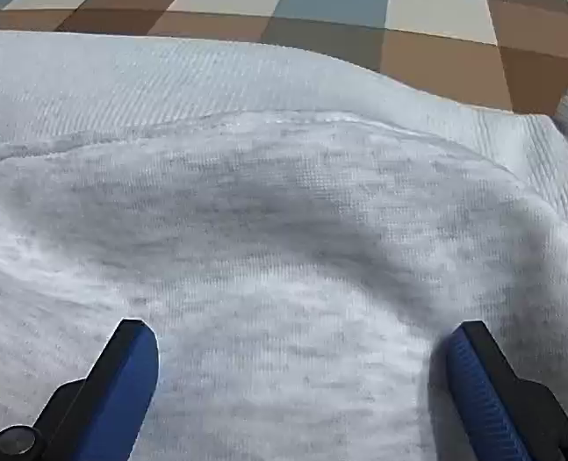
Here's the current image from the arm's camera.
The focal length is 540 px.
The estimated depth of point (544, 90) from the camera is 23.3 cm.
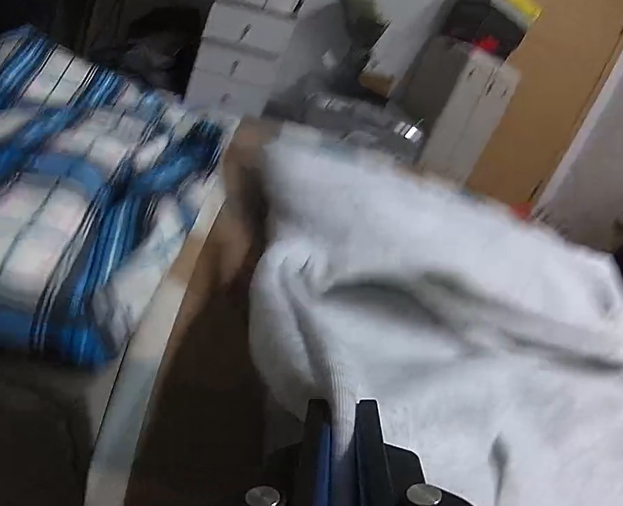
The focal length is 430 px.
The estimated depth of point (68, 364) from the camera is 15.3 cm.
